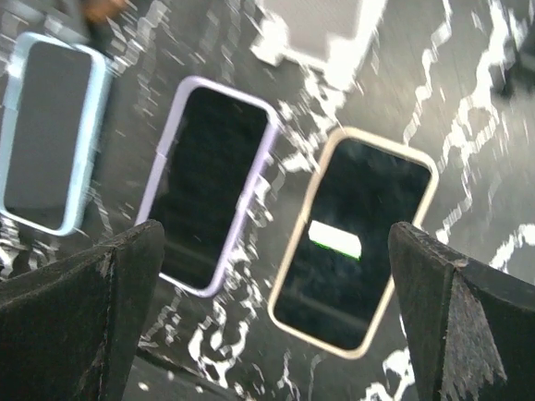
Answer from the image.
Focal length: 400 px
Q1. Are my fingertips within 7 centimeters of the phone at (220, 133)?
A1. Nope.

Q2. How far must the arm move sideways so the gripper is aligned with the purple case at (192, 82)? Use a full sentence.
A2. Lining my fingers up with the purple case takes a sideways move of 6.5 centimeters to the left.

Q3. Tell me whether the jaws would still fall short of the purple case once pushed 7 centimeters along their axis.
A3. Yep.

